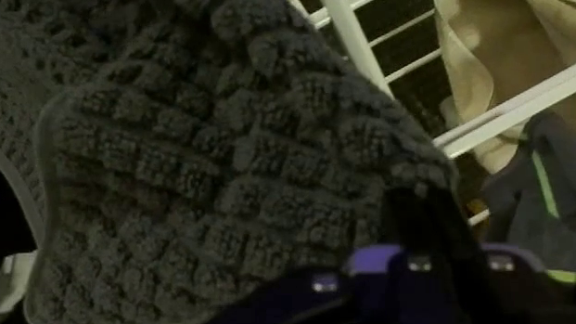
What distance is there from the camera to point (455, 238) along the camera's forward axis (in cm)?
14.2

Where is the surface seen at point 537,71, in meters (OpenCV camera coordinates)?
(0.331, -0.119, 0.898)

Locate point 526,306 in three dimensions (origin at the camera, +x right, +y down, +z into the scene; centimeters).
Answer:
(4.0, 2.4, 11.2)

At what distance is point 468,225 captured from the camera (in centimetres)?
14.8

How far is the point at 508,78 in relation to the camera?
0.929 meters

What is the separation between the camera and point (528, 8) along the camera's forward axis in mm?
894

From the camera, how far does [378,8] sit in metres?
1.409

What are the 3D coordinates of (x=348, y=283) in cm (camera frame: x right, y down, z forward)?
(1.1, 2.2, 12.1)

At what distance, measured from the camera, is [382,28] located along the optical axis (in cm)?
141.6

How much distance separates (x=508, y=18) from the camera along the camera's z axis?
918 millimetres

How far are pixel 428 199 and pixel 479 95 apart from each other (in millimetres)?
818

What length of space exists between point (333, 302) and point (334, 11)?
31.0 centimetres

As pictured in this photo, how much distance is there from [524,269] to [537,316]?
0.025m

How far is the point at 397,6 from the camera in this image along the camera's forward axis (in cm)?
141.2

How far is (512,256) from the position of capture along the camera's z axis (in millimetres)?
131
